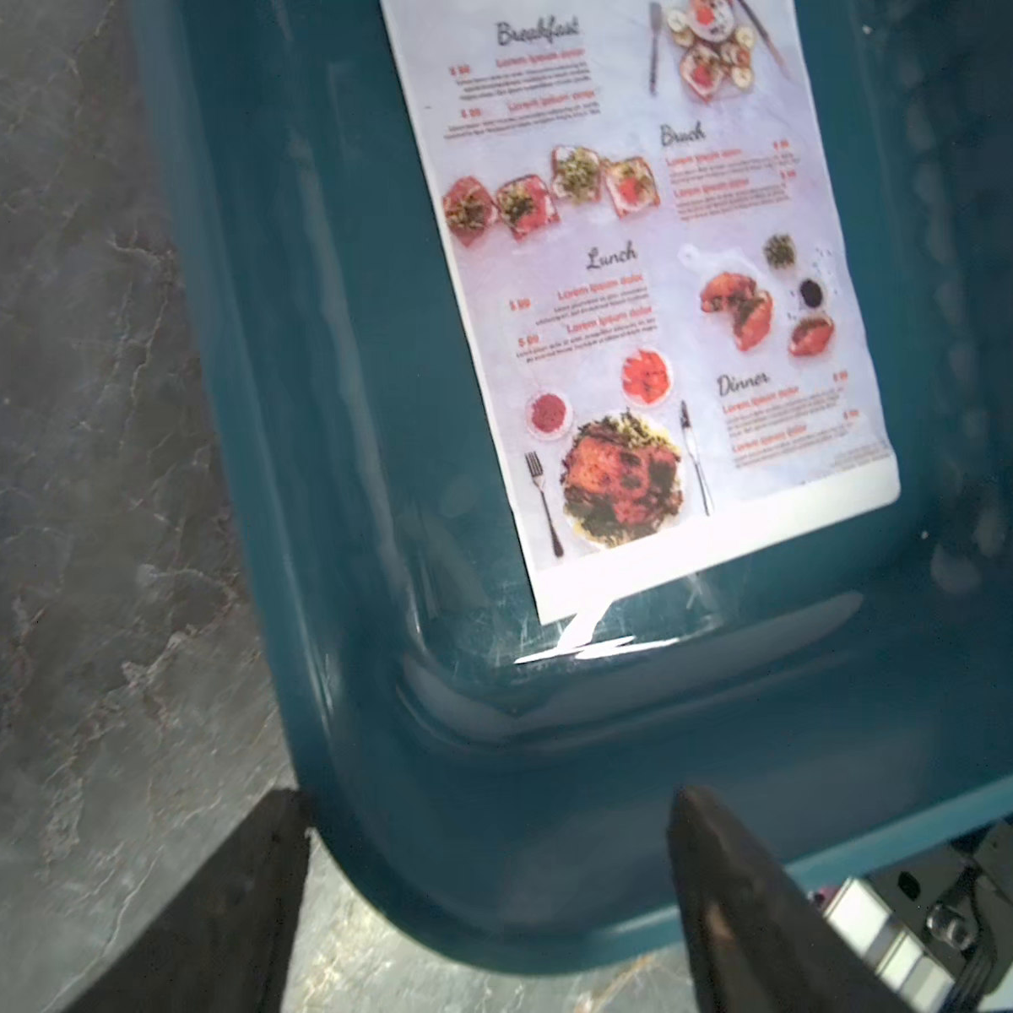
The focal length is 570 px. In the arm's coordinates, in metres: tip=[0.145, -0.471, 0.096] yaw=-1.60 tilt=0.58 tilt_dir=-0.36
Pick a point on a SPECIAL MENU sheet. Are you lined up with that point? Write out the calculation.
SPECIAL MENU sheet: pixel (619, 124)
Where the gripper would land: (424, 697)
Offset right in the picture ≈ 0.056 m
Offset up in the picture ≈ 0.161 m
Picture right, in the arm's axes = (cos(yaw), sin(yaw)) = (cos(-1.60), sin(-1.60)) = (-0.029, -1.000)
Picture up, in the arm's axes = (-sin(yaw), cos(yaw)) = (1.000, -0.029)
Move = offset right · picture right + offset up · picture up = 0.056 · (-0.029, -1.000) + 0.161 · (1.000, -0.029) = (0.159, -0.061) m
Target = tip + move = (0.145, -0.471) + (0.159, -0.061) = (0.304, -0.532) m
Distance to move = √(0.159² + (-0.061)²) = 0.170 m
Lined up (within 0.02 m)? 0.170 ≥ 0.02, so no
